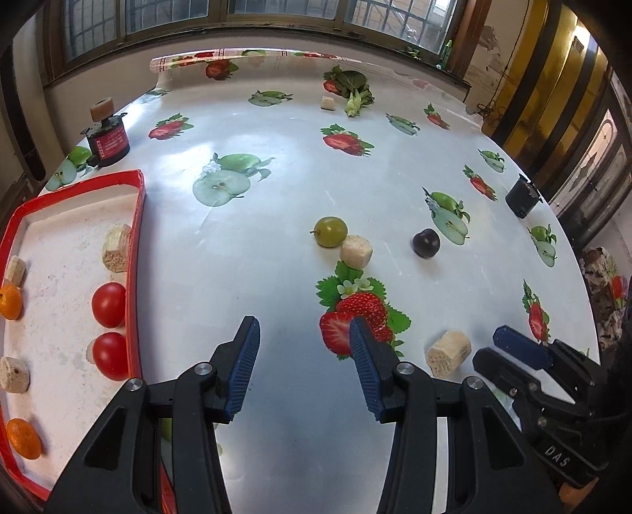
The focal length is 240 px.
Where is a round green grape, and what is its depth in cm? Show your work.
Position in the image: (331, 231)
Edge pixels: (322, 247), (337, 217)
Size in the image = sqrt((337 - 322)^2 + (247 - 217)^2) = 34 px
Physical size: about 2.8 cm
Distance = focal length * physical size / size in the image = 240 * 2.8 / 34 = 19.8 cm
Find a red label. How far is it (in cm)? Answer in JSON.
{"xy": [109, 142], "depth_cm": 21.4}
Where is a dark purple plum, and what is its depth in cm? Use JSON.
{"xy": [426, 243], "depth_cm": 20.6}
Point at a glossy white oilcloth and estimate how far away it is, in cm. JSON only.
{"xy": [277, 222], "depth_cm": 21.6}
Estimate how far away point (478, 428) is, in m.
0.044
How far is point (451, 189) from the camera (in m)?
0.304
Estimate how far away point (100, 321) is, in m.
0.122
